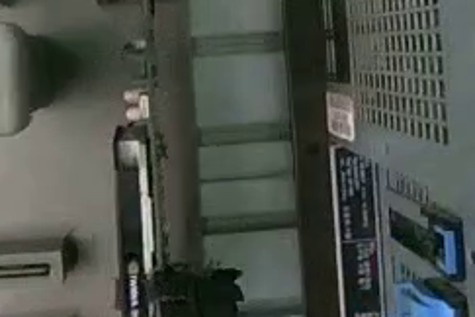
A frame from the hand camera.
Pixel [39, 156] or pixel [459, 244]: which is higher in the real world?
Pixel [459, 244].
